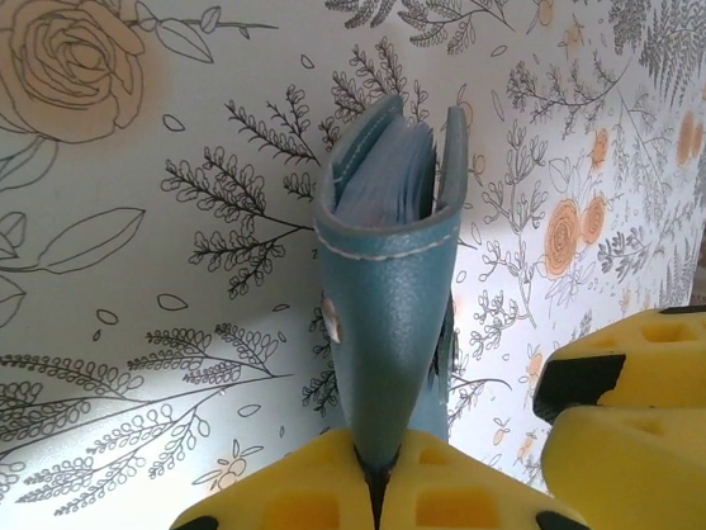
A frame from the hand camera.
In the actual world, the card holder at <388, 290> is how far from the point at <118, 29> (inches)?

2.8 inches.

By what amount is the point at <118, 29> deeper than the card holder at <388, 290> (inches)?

1.1 inches.

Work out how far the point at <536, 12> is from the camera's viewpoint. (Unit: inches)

7.4 inches.

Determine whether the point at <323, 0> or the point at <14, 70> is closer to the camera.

The point at <14, 70>.

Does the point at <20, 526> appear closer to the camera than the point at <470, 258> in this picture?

Yes.

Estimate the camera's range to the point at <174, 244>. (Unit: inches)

4.1 inches.

